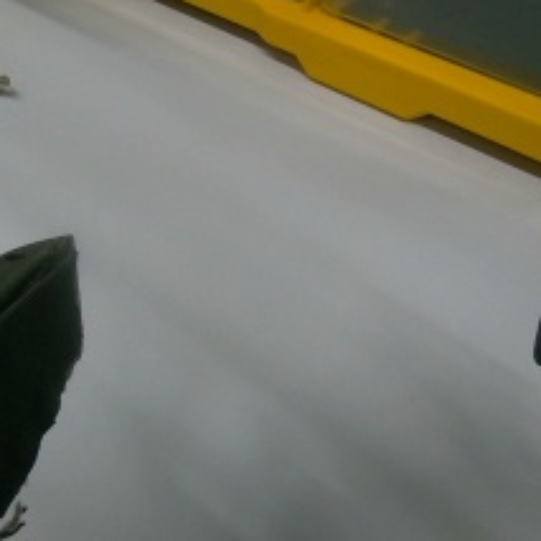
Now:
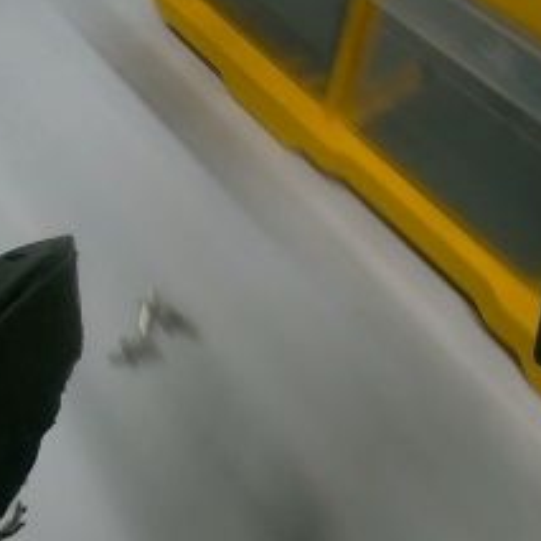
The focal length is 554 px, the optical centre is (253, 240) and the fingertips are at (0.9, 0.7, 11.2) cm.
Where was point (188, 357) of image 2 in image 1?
[11, 108]
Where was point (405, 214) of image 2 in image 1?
out of view
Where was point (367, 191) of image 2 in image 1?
out of view
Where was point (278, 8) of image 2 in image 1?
out of view
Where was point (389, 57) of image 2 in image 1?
out of view
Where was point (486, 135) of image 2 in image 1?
out of view
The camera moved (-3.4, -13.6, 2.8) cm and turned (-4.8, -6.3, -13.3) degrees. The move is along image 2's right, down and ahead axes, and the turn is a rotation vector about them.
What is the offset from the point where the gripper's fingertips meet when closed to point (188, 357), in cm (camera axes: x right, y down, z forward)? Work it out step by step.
Match in image 1: (11, 108)
Lens distortion: small
With the camera's turn undone = (11, 108) rotated by (4.8, 6.3, 13.3) degrees = (116, 19)
Parallax in y = 19 − 357 = -338 px
Pixels from centre = 19 − 240 = -221 px
Depth = (focal length × move down − pixels from centre × move ahead) ÷ parallax = (554 × (-13.6) − (-221) × 2.8) ÷ (-338) = (-7534.4 − (-618.8)) ÷ (-338) = -6915.6 ÷ (-338) = 20.5 cm
Right of the camera = (x − centre x) × depth ÷ focal length = (188 − 253) × 20.5 ÷ 554 = -2.4 cm
Down from the camera = (y − centre y) × depth ÷ focal length = (357 − 240) × 20.5 ÷ 554 = 4.3 cm
Offset = (right, down, depth) − fingertips = (-2.4, 4.3, 20.5) − (0.9, 0.7, 11.2) = (-3.3, 3.6, 9.3) cm
Is that point where the fingertips would close? no
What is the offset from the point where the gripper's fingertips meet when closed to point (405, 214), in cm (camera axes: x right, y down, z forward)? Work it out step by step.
Match in image 1: out of view, so can't triangulate
Depth by eye ≈ 22.9 cm
Right of the camera = (x − centre x) × depth ÷ focal length = (405 − 253) × 22.9 ÷ 554 = 6.3 cm
Down from the camera = (y − centre y) × depth ÷ focal length = (214 − 240) × 22.9 ÷ 554 = -1.1 cm
Offset = (right, down, depth) − fingertips = (6.3, -1.1, 22.9) − (0.9, 0.7, 11.2) = (5.4, -1.8, 11.7) cm
Is that point where the fingertips would close? no
